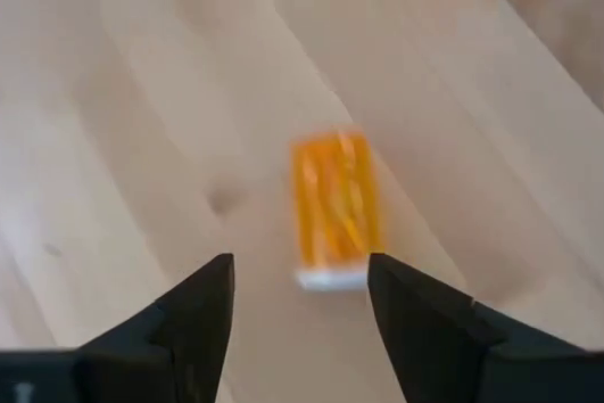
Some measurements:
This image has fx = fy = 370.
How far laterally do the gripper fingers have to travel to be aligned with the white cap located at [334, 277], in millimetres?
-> 16mm to the right.
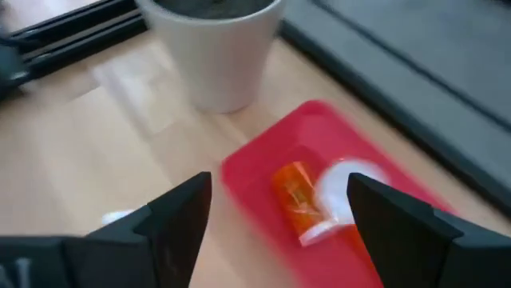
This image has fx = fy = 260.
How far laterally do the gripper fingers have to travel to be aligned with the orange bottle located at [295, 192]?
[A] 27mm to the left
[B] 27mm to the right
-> [B] 27mm to the right
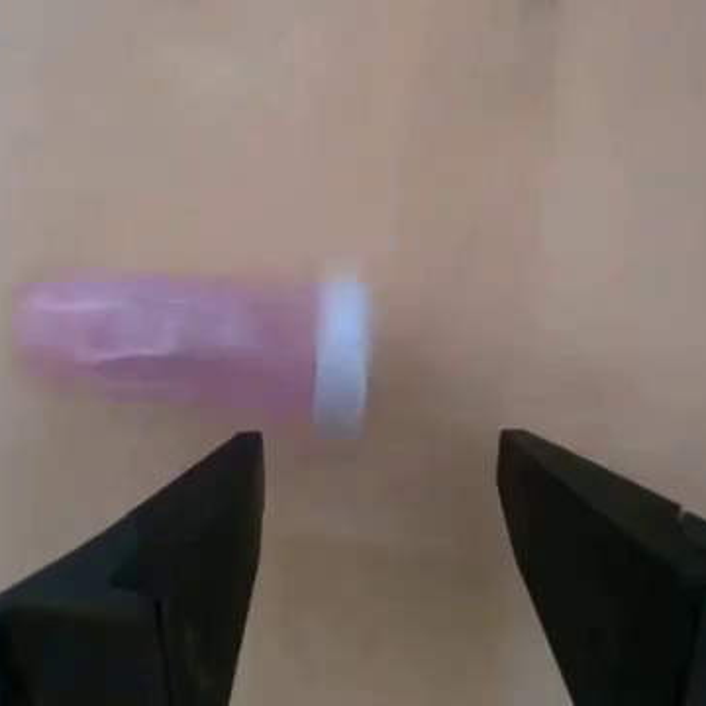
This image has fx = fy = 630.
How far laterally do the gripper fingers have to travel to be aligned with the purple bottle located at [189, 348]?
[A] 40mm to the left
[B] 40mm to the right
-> [A] 40mm to the left
